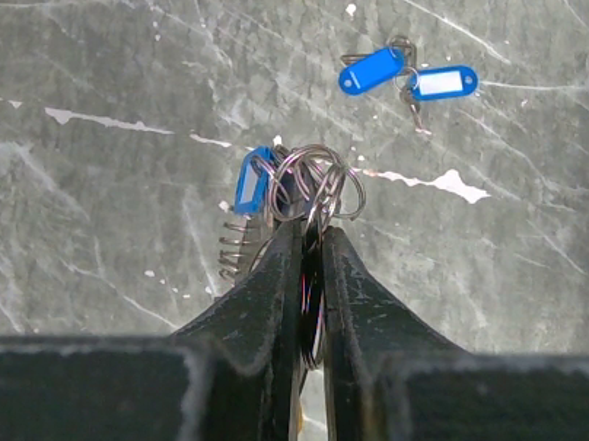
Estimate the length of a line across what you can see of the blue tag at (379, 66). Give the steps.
Actual span ≈ 4.8 cm
Endpoints: (341, 88), (401, 55)
Span in pixels = √((401 − 341)² + (88 − 55)²) = 68 px
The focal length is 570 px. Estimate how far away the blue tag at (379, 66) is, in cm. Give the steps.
Depth = focal length × actual span ÷ span in pixels = 570 × 4.8 ÷ 68 = 40.2 cm
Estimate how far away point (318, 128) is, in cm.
40.8
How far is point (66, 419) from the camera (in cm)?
3.0
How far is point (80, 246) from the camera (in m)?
0.406
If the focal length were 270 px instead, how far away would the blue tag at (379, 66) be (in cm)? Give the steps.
Depth = focal length × actual span ÷ span in pixels = 270 × 4.8 ÷ 68 = 19.1 cm
